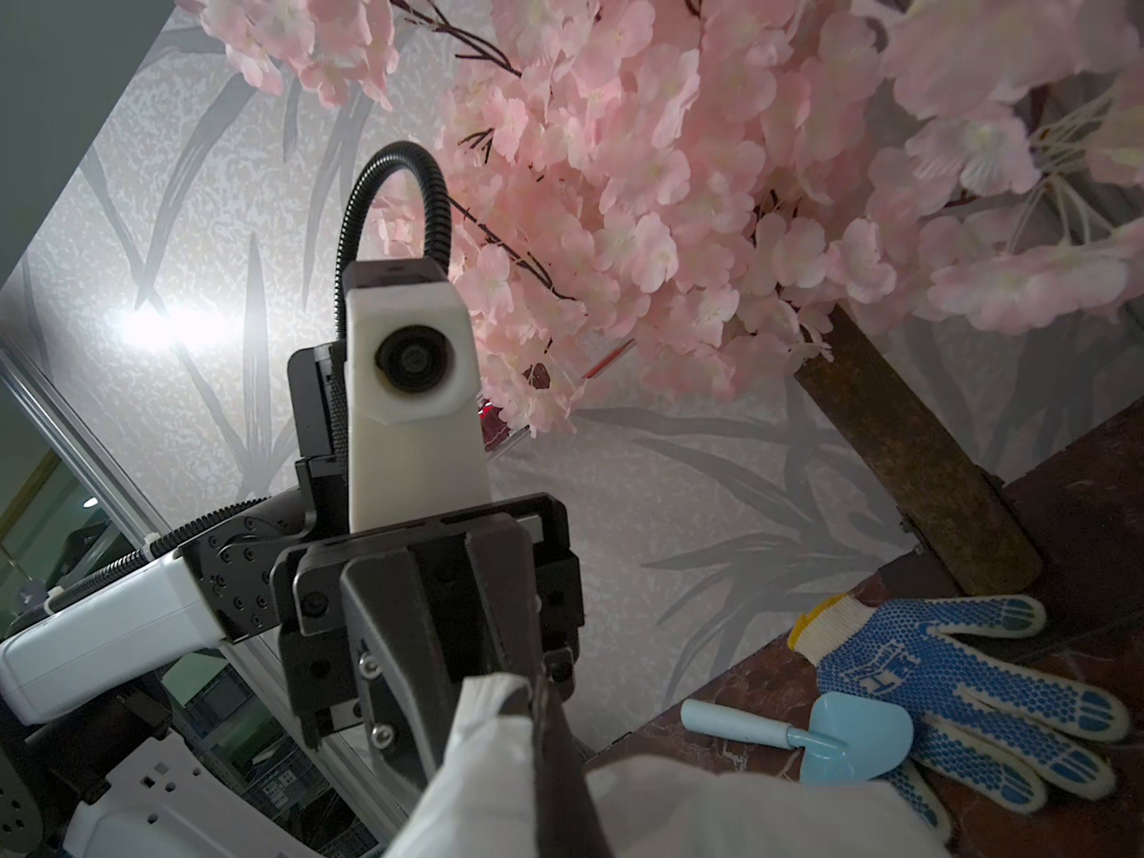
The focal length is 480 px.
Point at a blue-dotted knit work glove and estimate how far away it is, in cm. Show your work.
Position in the image: (992, 710)
Edges: (924, 766), (1010, 596)
Size in pixels = √((1010 - 924)² + (766 - 596)²) = 191 px
Actual size ≈ 12.8 cm
Distance = focal length · actual size / size in pixels = 480 · 12.8 / 191 = 32.2 cm
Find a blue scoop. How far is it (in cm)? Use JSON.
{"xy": [858, 737], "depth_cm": 34.0}
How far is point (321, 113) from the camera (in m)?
0.551
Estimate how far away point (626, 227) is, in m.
0.294
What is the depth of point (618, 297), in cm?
31.5
